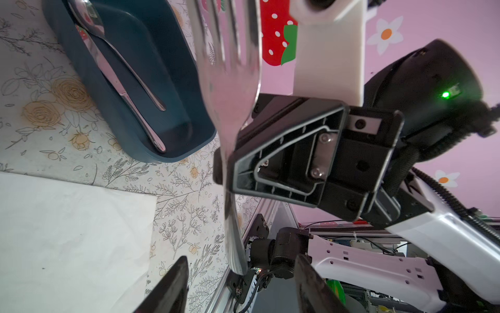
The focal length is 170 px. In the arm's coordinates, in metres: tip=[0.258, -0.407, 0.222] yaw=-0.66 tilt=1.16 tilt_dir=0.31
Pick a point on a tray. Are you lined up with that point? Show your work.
Tray: at (92, 89)
Spot straight below the gripper: (102, 254)
Gap right in the image ≈ -0.062 m
Gap up in the image ≈ 0.172 m
Image right, in the arm's axes = (cos(yaw), sin(yaw)) = (cos(-0.66), sin(-0.66)) = (0.790, -0.613)
Image up, in the arm's axes = (-sin(yaw), cos(yaw)) = (0.613, 0.790)
Move = gap right × image right + gap up × image up = -0.062 × (0.790, -0.613) + 0.172 × (0.613, 0.790) = (0.056, 0.174) m
Goal = tip + move = (0.258, -0.407) + (0.056, 0.174) = (0.314, -0.233) m
Distance to move = √(0.056² + 0.174²) = 0.183 m
Lined up (within 0.02 m)? 0.183 ≥ 0.02, so no
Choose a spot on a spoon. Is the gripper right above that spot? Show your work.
Spoon: at (89, 16)
Spot straight below the gripper: (102, 254)
Gap right in the image ≈ -0.090 m
Gap up in the image ≈ 0.264 m
Image right, in the arm's axes = (cos(yaw), sin(yaw)) = (cos(-0.66), sin(-0.66)) = (0.790, -0.613)
Image up, in the arm's axes = (-sin(yaw), cos(yaw)) = (0.613, 0.790)
Move = gap right × image right + gap up × image up = -0.090 × (0.790, -0.613) + 0.264 × (0.613, 0.790) = (0.091, 0.264) m
Goal = tip + move = (0.258, -0.407) + (0.091, 0.264) = (0.349, -0.143) m
Distance to move = √(0.091² + 0.264²) = 0.279 m
Lined up (within 0.02 m)? 0.279 ≥ 0.02, so no
